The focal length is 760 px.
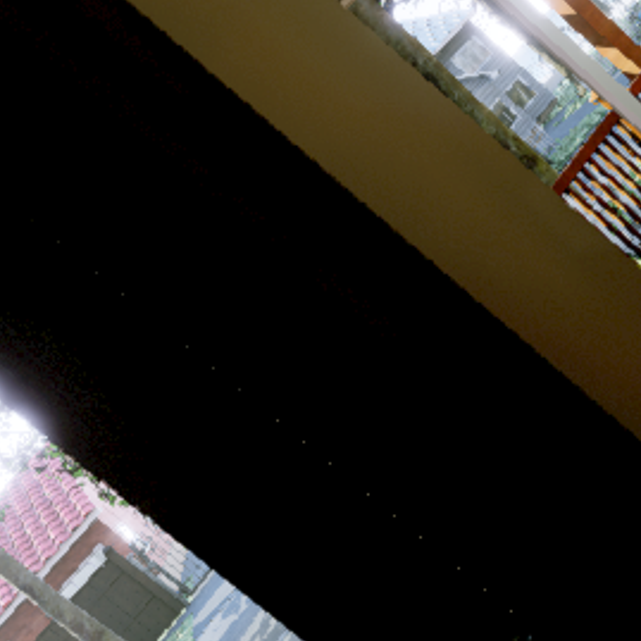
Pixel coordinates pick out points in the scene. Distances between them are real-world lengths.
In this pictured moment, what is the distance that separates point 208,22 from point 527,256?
39cm

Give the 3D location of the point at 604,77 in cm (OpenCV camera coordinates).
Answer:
(86, -74, 214)

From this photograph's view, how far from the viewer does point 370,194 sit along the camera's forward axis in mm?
742

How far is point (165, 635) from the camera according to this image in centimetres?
2160

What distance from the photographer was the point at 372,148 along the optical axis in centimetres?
75

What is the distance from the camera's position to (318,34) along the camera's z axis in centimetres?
76

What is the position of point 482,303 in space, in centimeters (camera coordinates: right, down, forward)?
(16, -2, 74)

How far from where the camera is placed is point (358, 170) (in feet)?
2.44

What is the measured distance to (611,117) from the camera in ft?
14.1

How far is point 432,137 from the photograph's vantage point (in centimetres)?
76

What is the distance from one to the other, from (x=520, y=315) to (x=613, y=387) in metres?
0.12

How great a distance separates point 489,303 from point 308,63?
0.30 metres

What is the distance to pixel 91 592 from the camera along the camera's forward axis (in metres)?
21.5

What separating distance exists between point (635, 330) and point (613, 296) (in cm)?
4

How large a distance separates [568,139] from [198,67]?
2439 centimetres

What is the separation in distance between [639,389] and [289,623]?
18.6 inches

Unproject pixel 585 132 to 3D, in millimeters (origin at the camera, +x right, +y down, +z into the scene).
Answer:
(7865, -5602, 21244)

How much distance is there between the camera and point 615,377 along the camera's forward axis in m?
0.75
